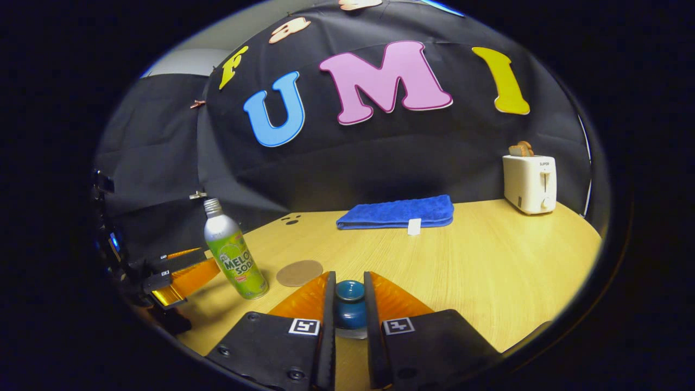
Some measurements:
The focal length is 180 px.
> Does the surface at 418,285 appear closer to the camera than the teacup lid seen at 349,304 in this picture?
No
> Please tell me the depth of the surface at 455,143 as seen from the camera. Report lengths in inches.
17.8 in
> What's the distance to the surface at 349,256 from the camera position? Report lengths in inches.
14.8 in
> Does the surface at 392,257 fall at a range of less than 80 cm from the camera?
Yes
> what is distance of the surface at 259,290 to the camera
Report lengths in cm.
23.1 cm
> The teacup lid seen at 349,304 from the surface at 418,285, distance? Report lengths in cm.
17.8 cm
